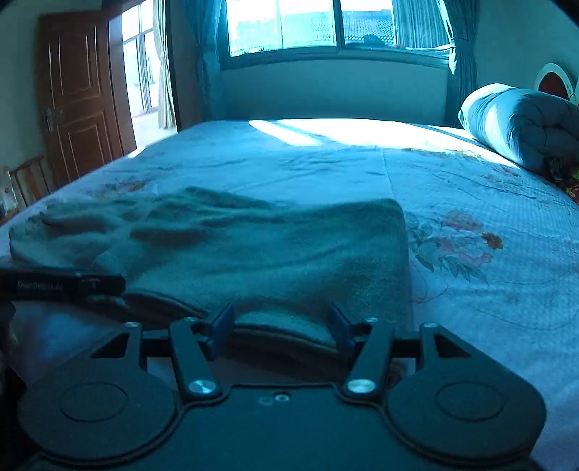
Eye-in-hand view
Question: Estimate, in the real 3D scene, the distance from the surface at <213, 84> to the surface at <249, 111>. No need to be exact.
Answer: 32 centimeters

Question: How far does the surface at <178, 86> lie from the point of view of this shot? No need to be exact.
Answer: 171 centimeters

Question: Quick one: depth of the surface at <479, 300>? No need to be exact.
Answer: 18 centimeters

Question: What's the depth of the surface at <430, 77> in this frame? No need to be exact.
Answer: 133 centimeters

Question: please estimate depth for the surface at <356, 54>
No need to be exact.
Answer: 141 centimeters

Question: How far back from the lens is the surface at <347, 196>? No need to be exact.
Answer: 37 centimeters

